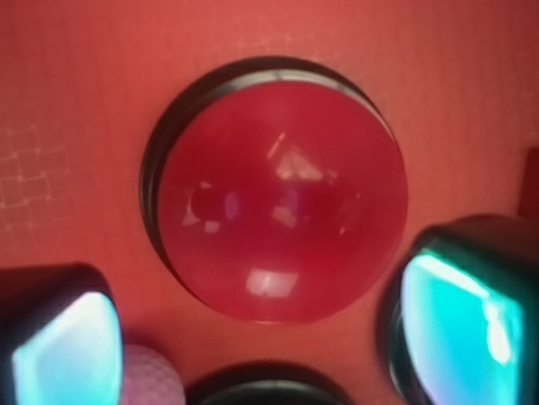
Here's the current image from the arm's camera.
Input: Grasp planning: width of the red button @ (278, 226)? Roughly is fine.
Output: 7 cm
